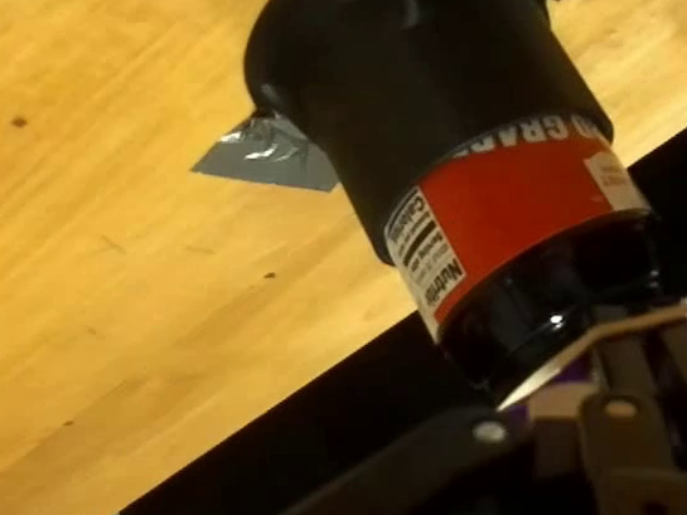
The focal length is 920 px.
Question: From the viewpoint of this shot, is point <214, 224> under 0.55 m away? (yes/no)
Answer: yes

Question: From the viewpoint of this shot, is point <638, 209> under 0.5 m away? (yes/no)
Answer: yes

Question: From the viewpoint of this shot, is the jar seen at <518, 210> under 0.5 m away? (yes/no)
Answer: yes

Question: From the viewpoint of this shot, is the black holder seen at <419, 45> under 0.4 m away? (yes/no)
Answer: yes

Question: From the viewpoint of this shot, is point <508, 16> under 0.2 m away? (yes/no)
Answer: no

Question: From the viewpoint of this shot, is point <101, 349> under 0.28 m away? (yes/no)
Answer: no

